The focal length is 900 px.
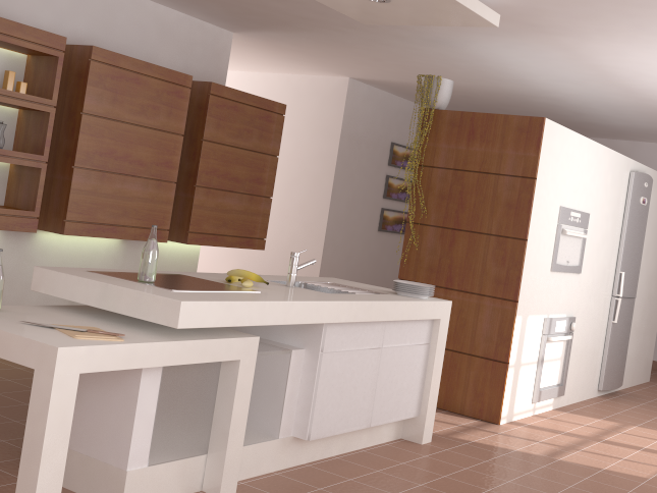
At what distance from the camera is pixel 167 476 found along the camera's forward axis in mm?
3565

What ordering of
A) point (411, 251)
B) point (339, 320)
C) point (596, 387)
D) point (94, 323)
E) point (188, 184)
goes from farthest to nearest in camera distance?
point (596, 387)
point (188, 184)
point (411, 251)
point (339, 320)
point (94, 323)

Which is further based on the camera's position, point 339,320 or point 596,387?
point 596,387

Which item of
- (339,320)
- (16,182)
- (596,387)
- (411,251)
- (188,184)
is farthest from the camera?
(596,387)

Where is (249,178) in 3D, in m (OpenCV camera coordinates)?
(-0.62, -0.53, 7.12)

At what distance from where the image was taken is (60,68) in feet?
18.2

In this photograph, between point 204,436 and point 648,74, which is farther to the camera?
point 648,74

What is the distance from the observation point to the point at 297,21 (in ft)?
21.1

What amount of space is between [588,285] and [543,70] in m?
1.69

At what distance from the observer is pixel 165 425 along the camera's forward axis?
3512 mm

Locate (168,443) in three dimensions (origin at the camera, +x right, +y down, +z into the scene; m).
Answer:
(-0.61, 0.75, 3.54)

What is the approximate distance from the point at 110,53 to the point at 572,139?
3.15 m

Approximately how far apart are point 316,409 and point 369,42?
3462mm

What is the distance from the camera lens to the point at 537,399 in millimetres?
6227

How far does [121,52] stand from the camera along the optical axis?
6379 mm

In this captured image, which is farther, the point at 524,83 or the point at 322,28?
the point at 524,83

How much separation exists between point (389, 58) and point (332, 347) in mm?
3713

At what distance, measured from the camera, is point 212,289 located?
377cm

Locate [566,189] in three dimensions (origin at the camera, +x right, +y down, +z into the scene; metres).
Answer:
(1.66, -0.39, 6.21)

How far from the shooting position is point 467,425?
5654 millimetres

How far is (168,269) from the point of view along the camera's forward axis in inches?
279

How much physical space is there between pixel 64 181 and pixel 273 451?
256 centimetres

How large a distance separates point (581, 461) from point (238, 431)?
7.59ft
